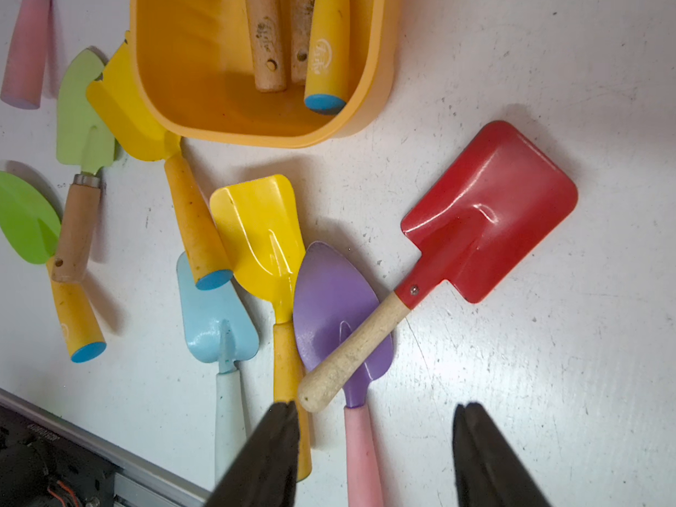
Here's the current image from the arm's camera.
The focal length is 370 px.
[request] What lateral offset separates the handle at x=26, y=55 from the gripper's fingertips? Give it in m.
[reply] 0.314 left
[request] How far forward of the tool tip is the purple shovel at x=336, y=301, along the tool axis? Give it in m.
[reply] 0.144
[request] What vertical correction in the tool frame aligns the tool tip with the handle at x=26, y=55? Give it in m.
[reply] 0.062 up
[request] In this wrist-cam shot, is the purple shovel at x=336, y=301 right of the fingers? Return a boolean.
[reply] False
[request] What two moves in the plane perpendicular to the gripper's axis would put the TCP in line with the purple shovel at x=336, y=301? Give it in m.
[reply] 0.035 left, 0.079 down
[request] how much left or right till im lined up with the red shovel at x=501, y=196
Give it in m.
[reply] 0.068 right
